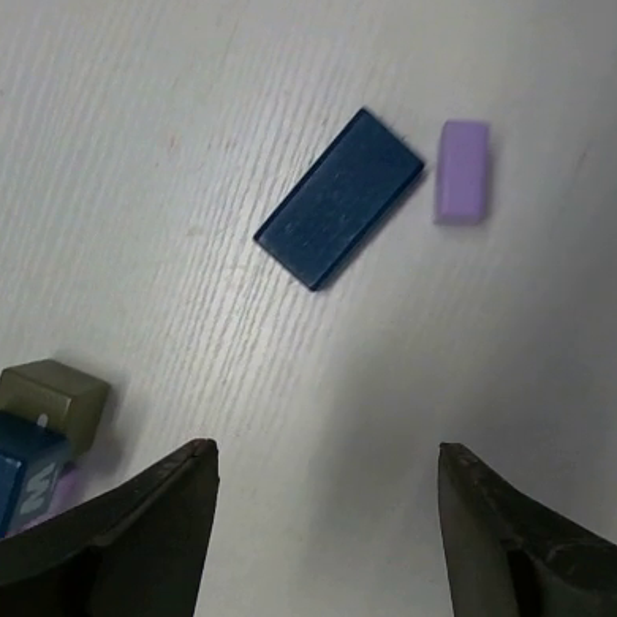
After a horizontal mirror of the image, is the olive block at pixel (54,404) found to the left or right of the flat blue bar? -> right
If this image were shown on a transparent display and viewed from its back, is the olive block at pixel (54,404) to the right or left of the small purple block at pixel (464,170)? -> right
With pixel x growing to the right, is the x of the small purple block at pixel (464,170) minus the x of the flat blue bar positive or negative? -> positive
